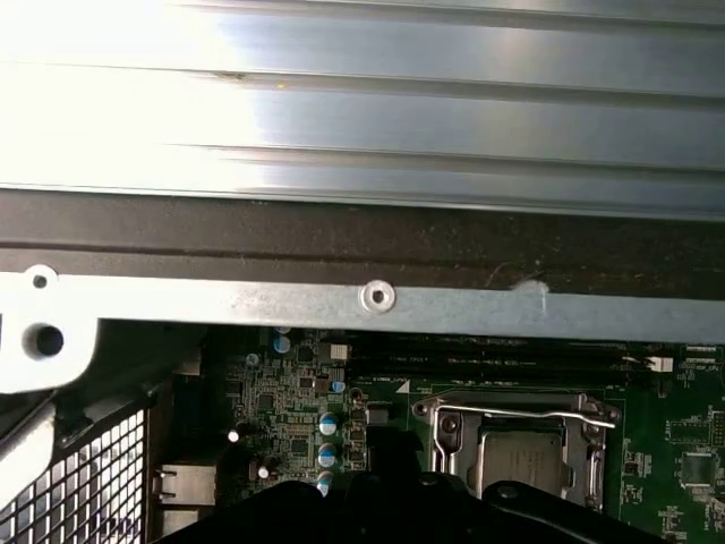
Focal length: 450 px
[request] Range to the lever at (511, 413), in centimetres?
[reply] Approximately 21.4 centimetres.
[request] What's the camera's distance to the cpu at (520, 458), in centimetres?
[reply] Approximately 21.0 centimetres.
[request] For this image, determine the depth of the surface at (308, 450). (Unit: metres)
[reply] That's 0.215 metres.
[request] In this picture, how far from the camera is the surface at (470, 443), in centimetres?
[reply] Close to 21.2 centimetres.
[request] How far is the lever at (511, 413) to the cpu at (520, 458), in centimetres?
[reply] Roughly 2.1 centimetres.
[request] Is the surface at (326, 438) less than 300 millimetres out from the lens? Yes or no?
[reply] Yes
